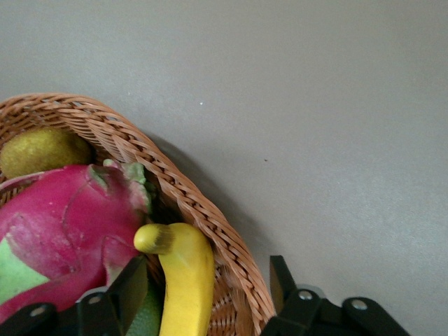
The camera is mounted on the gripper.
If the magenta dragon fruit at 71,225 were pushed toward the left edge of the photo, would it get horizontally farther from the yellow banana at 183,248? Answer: Yes
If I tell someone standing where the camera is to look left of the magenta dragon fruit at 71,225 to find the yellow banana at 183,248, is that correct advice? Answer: No
